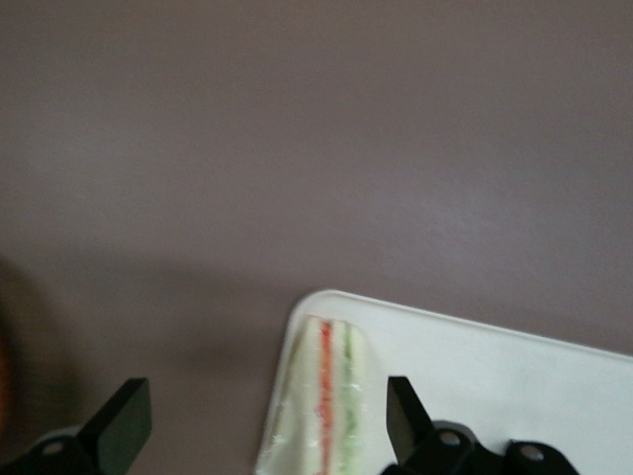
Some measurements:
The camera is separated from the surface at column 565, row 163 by 35 cm.
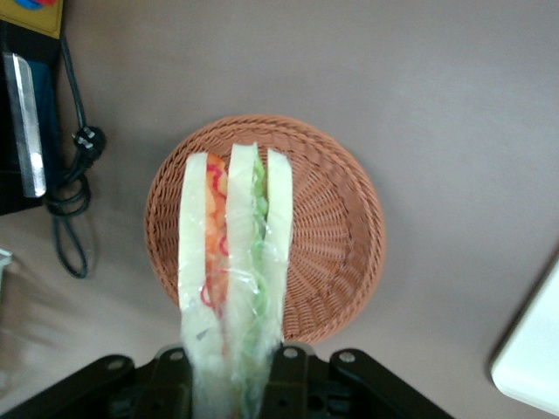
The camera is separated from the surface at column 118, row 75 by 43 cm.
